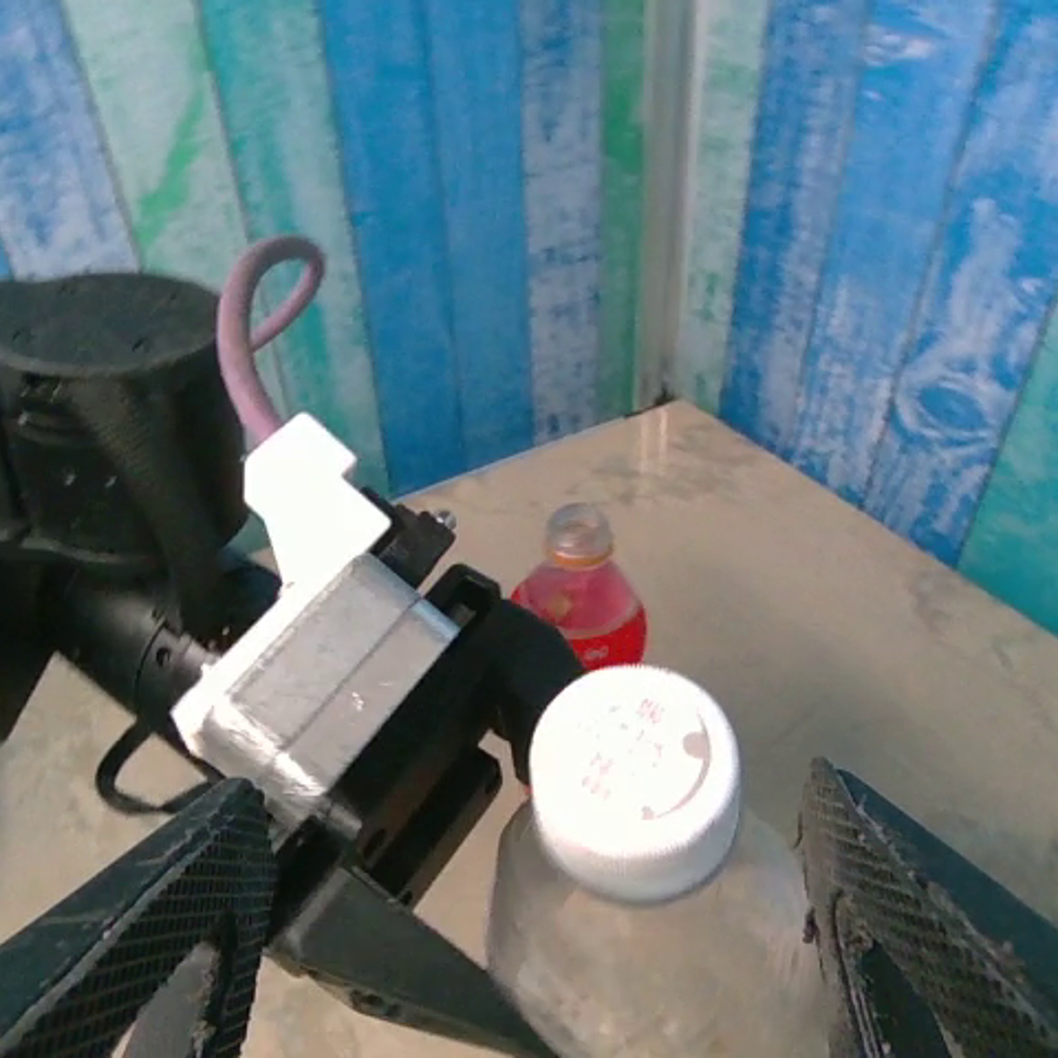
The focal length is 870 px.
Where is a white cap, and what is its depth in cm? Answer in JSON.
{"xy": [631, 776], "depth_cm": 11.9}
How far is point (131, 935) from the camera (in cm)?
6.4
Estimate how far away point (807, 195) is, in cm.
70.0
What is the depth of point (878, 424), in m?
0.71
